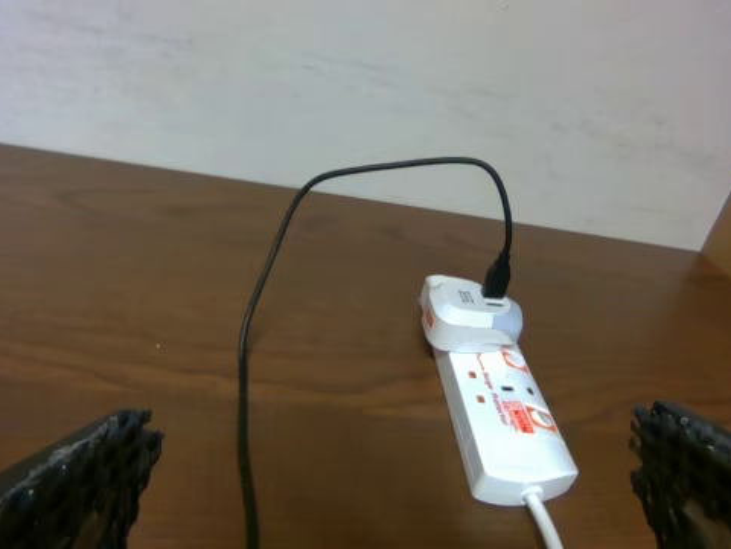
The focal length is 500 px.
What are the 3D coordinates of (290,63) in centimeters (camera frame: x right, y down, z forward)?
(-8.1, -22.9, 53.6)

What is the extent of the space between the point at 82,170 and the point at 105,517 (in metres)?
0.564

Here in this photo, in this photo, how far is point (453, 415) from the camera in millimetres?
327

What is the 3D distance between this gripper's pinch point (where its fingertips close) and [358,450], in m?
0.215

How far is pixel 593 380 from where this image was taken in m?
0.393

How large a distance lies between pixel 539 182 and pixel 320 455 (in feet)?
1.569

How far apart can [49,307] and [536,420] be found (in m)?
0.344

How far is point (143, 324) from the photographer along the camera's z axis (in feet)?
1.184

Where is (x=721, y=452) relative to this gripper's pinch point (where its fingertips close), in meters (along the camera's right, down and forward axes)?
(0.052, -0.007, -0.021)

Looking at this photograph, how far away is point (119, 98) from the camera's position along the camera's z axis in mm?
547

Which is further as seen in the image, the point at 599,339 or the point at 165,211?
the point at 165,211

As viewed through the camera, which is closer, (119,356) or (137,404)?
(137,404)

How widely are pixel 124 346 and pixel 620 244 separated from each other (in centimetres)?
59.6

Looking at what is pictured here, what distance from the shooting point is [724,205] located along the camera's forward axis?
660 millimetres

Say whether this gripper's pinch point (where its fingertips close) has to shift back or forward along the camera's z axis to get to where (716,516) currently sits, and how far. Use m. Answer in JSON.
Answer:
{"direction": "back", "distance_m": 0.019}

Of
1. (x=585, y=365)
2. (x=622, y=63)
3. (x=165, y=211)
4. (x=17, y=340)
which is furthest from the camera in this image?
(x=622, y=63)

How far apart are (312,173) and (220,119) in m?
0.120

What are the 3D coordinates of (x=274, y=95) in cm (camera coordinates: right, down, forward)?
(-10.0, -20.0, 55.4)

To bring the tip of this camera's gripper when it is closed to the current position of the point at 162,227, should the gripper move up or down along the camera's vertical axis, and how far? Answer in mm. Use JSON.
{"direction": "up", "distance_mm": 79}

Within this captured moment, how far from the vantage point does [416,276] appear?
482 millimetres

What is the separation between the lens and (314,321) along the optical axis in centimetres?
39.7

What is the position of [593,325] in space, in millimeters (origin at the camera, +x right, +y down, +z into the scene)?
(217, 49, 462)

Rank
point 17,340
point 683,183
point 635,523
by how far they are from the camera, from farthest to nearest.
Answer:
point 683,183, point 17,340, point 635,523

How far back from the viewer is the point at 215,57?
0.530 m

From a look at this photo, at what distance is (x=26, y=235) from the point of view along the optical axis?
43.0 centimetres

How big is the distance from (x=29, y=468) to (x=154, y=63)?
0.552 m
